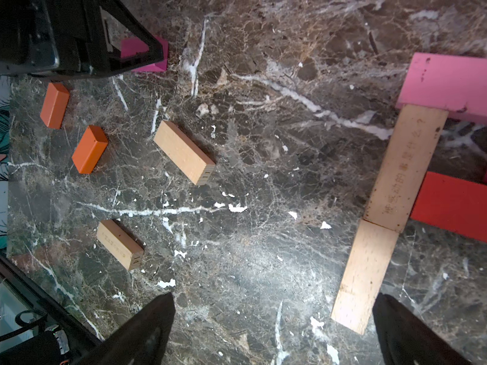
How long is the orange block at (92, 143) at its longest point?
6.6 cm
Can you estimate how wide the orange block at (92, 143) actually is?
3.4 cm
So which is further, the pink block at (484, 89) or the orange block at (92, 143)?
the orange block
